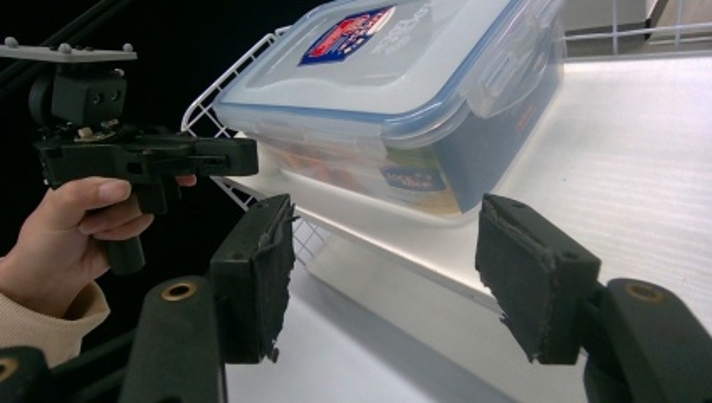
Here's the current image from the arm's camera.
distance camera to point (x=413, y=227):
7.1 inches.
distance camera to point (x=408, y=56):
6.1 inches.
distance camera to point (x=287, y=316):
18.0 inches.
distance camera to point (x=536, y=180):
6.6 inches.
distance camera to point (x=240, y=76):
10.1 inches.
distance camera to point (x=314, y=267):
18.6 inches.
